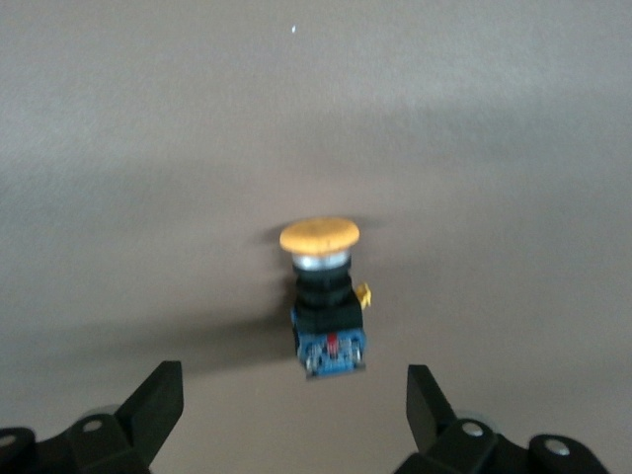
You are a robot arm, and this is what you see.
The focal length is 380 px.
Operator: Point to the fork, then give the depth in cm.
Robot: Not in frame.
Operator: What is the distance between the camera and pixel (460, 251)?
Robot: Around 21.9cm.
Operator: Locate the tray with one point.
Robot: No tray in view.
